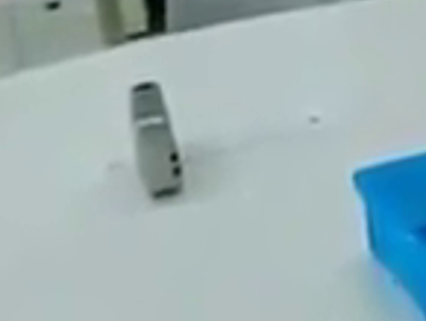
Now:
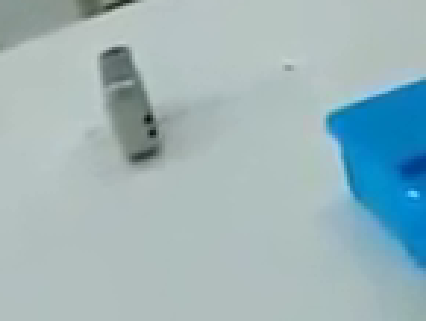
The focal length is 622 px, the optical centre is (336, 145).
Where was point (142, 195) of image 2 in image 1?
[161, 230]
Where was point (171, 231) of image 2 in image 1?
[190, 270]
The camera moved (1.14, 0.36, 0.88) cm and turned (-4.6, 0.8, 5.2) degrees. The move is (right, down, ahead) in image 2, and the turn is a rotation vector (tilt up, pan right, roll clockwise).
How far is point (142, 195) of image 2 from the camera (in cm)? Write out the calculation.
In image 1: (161, 230)
Lens distortion: too large to triangulate
Estimated depth ≈ 44.9 cm
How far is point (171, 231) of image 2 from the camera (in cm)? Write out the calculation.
In image 1: (190, 270)
Lens distortion: too large to triangulate
Estimated depth ≈ 40.0 cm
